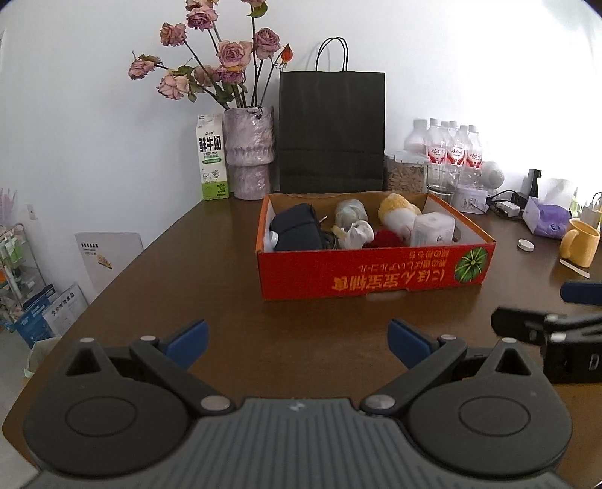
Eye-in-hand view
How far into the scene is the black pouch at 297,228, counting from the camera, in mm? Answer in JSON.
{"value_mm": 401}
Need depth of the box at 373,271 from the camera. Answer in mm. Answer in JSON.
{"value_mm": 330}
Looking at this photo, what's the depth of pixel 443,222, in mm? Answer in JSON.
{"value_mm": 355}
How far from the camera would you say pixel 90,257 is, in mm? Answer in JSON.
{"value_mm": 1034}
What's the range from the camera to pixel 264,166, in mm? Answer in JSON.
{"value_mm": 691}
